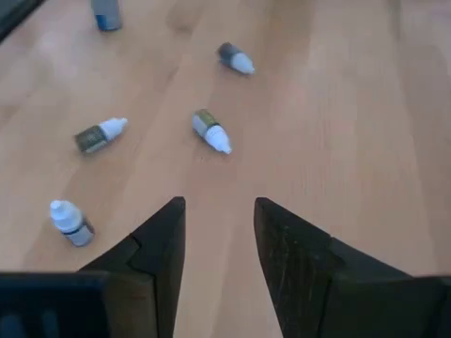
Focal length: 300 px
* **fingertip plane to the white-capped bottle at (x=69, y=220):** 75mm
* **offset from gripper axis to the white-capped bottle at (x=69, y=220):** 88mm to the left / 44mm down
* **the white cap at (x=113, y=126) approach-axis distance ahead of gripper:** 168mm
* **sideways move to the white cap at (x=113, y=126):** 79mm to the left
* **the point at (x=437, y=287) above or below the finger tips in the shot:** below
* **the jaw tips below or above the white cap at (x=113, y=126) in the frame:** below
